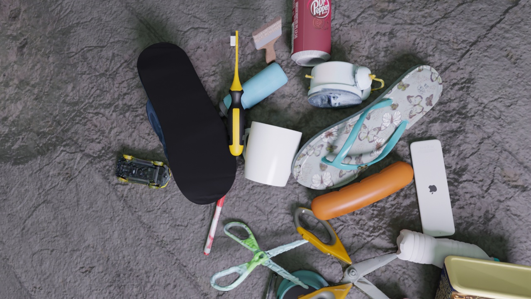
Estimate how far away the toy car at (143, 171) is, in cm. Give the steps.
Edge pixels: (116, 166), (170, 177)
Physical size ≈ 9.6 cm
Apparent size = √((170 − 116)² + (177 − 166)²) = 55 px
Focal length ≈ 380 px
Distance = focal length × physical size ÷ apparent size = 380 × 9.6 ÷ 55 = 66.3 cm
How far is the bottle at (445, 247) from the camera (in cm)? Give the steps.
Edge pixels: (396, 238), (494, 260)
Physical size ≈ 14.5 cm
Apparent size = √((494 − 396)² + (260 − 238)²) = 100 px
Distance = focal length × physical size ÷ apparent size = 380 × 14.5 ÷ 100 = 55.1 cm
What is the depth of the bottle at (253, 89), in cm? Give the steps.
Edge pixels: (220, 115), (283, 70)
Physical size ≈ 12.9 cm
Apparent size = √((283 − 220)² + (115 − 70)²) = 77 px
Distance = focal length × physical size ÷ apparent size = 380 × 12.9 ÷ 77 = 63.7 cm
